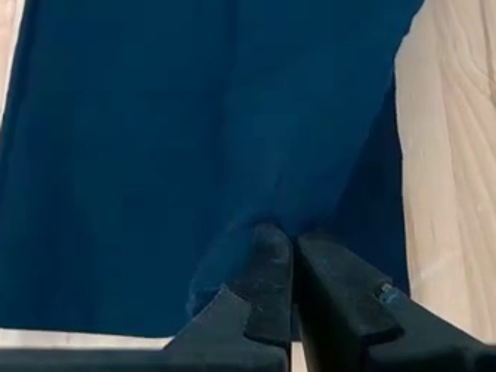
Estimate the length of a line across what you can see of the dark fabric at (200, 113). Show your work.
True span ~ 20.6 cm
Opposite edges: (9, 96), (394, 131)
Span in pixels = sqrt((394 - 9)**2 + (131 - 96)**2) = 387 px
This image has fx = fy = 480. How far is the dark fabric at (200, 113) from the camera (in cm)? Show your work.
Distance from the camera = focal length * true span / span in pixels = 480 * 20.6 / 387 = 25.6 cm
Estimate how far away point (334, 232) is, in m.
0.23
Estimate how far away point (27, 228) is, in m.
0.24
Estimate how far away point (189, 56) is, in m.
0.26
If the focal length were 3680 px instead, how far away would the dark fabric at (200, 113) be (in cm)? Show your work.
Distance from the camera = focal length * true span / span in pixels = 3680 * 20.6 / 387 = 195.9 cm
